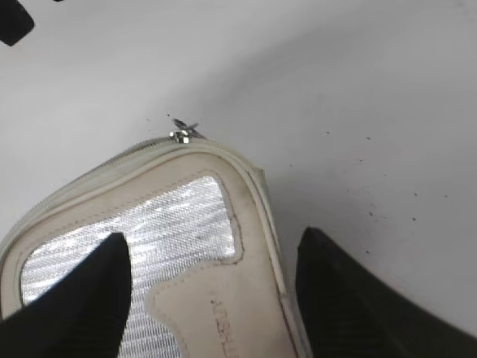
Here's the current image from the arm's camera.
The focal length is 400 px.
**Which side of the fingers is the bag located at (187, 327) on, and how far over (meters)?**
0.011 left

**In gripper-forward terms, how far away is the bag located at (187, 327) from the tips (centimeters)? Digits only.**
2.7

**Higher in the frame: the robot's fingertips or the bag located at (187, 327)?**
the robot's fingertips

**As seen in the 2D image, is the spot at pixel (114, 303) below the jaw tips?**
yes

